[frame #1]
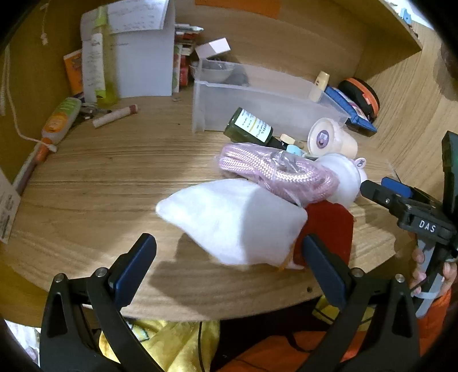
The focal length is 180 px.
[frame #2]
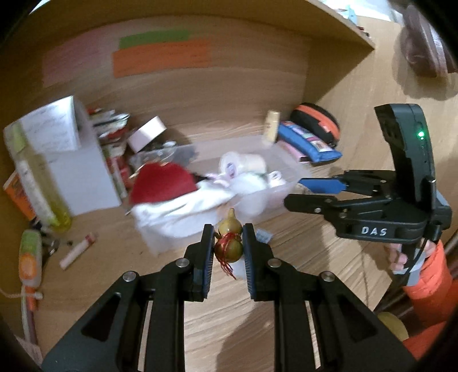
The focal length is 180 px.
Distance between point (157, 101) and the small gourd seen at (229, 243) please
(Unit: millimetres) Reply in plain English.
Between point (157, 101) and the small gourd seen at (229, 243), the distance is 350mm.
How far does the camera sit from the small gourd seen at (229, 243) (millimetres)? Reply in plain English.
From the viewpoint of this photo, the small gourd seen at (229, 243) is 105mm away.
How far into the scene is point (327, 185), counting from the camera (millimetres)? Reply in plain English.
From where the picture was taken, point (327, 185) is about 182mm away.
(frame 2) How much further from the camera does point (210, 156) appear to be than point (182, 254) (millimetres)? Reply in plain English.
Relative to the camera, point (210, 156) is deeper than point (182, 254) by 112mm.
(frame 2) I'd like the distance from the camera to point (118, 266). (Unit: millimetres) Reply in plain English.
The z-distance from the camera to point (118, 266) is 193mm.
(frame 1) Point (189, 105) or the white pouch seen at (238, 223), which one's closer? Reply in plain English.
In the depth comparison of the white pouch seen at (238, 223) and point (189, 105), the closer one is the white pouch seen at (238, 223).
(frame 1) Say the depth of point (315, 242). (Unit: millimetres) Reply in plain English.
Point (315, 242) sits 91mm from the camera.
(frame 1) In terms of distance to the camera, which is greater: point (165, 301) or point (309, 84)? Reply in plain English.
Seen from the camera, of point (165, 301) and point (309, 84) the further one is point (309, 84).
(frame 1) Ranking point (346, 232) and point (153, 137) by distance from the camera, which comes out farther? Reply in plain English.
Of point (346, 232) and point (153, 137), the one farther from the camera is point (153, 137).
